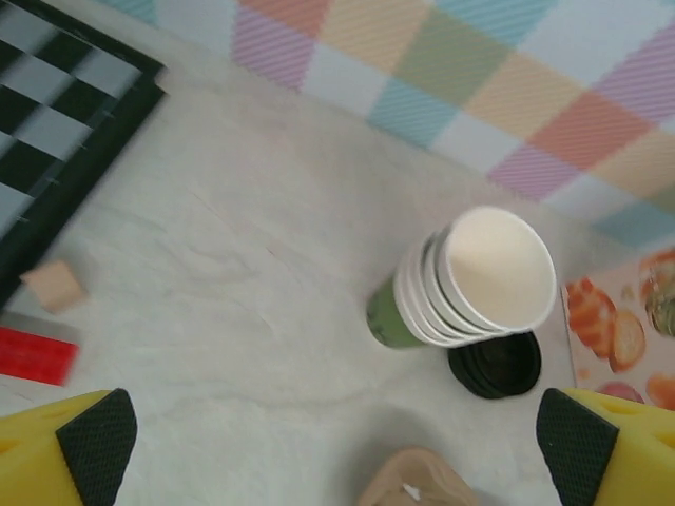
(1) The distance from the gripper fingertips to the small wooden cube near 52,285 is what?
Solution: Around 0.312 meters.
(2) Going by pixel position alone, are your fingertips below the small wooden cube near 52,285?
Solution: Yes.
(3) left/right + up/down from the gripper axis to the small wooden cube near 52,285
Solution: 0.216 meters left, 0.088 meters down.
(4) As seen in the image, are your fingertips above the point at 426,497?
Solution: Yes.
